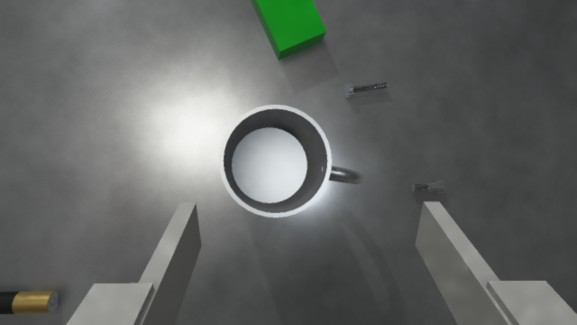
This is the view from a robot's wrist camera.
Could you estimate how far the mug at (278, 162) is from the camera? Tell me briefly. It's about 0.338 m away.
How far is the bolt at (364, 88) away from the mug at (278, 162)? Tell me briefly. They're about 0.113 m apart.
How much greater is the camera distance to the spot at (550, 93) than to the battery at (28, 301)? Tell me briefly. About 0.078 m.
How far back from the lens is the bolt at (364, 88)? Tell me briefly. That's 0.344 m.
Checking: how far is the spot at (236, 230) from my camera right now? Tell me briefly. The camera is 0.335 m from the spot at (236, 230).
I'm checking: the spot at (222, 7) further than 0.2 m from the camera? Yes.
